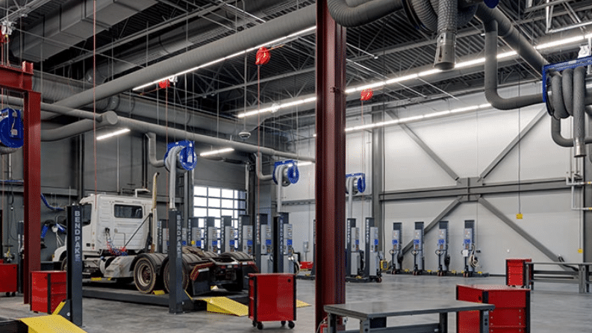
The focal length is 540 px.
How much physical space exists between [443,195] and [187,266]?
1501cm

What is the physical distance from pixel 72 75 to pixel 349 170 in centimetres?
1362

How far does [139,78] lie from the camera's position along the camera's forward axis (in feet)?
46.2

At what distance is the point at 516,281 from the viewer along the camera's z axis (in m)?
16.3

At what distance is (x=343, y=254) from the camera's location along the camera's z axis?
738cm

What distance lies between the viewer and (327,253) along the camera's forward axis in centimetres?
729

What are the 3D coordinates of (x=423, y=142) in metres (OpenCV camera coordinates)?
(5.45, -1.02, 24.55)

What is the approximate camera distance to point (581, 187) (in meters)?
20.8

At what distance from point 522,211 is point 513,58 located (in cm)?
696

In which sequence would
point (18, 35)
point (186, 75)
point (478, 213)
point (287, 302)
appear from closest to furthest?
point (287, 302), point (18, 35), point (186, 75), point (478, 213)

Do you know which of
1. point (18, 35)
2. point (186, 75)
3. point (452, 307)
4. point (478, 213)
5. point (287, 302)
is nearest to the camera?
point (452, 307)

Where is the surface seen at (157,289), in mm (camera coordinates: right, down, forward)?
(-3180, 2825, 12085)

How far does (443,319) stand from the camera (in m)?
5.95

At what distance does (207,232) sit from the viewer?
19.6 metres

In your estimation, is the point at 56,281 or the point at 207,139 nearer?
the point at 56,281

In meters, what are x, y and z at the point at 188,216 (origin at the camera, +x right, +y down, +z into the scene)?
(-3.74, 1.72, 18.43)

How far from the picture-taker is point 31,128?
38.4ft

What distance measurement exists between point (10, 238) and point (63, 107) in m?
5.29

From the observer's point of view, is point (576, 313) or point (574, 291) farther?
point (574, 291)

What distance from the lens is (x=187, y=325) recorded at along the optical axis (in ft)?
29.6

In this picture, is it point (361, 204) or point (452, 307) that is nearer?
point (452, 307)

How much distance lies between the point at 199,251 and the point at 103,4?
5997 mm

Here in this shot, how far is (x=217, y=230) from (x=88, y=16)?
1088 centimetres
